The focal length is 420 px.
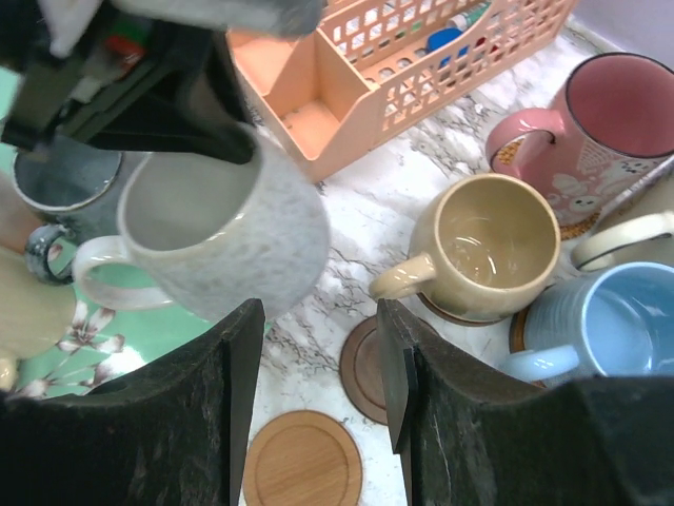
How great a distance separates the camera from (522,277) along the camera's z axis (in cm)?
30.1

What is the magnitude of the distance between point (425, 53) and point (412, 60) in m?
0.018

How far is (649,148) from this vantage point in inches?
11.06

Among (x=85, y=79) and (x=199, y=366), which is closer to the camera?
(x=199, y=366)

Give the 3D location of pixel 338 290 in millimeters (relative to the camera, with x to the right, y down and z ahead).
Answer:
(0, 31, 360)

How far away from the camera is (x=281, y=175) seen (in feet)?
0.615

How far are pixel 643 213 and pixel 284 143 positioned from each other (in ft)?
0.987

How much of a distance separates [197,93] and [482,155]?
0.327 metres

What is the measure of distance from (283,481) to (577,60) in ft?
1.645

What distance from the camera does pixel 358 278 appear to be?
0.363m

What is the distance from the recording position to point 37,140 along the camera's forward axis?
0.151 meters

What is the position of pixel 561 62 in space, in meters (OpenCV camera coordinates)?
(0.241, -0.207, 0.443)

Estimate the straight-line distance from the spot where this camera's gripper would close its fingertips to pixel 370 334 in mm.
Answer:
200

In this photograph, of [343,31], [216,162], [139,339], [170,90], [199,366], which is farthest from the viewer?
[343,31]

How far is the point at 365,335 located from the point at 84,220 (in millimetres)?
228

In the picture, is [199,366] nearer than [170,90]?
Yes

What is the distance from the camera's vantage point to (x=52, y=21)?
0.093 m

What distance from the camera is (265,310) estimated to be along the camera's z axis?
0.674ft

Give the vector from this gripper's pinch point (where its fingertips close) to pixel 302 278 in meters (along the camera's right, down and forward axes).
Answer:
(-0.011, -0.006, 0.056)

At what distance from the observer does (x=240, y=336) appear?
11.1 centimetres

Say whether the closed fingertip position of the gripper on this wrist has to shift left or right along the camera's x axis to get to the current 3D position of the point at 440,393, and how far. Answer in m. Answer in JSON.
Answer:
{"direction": "right", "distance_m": 0.023}

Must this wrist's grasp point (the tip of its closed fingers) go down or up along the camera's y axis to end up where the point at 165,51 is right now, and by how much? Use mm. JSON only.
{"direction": "up", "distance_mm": 70}

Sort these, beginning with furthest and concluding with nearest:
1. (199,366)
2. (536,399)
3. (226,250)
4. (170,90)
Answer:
(226,250)
(170,90)
(199,366)
(536,399)

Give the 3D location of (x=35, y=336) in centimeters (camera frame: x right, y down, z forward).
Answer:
(-23.3, 6.3, 31.4)

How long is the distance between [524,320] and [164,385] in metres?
0.323

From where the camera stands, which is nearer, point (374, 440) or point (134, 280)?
point (374, 440)

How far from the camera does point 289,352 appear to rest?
0.343 meters
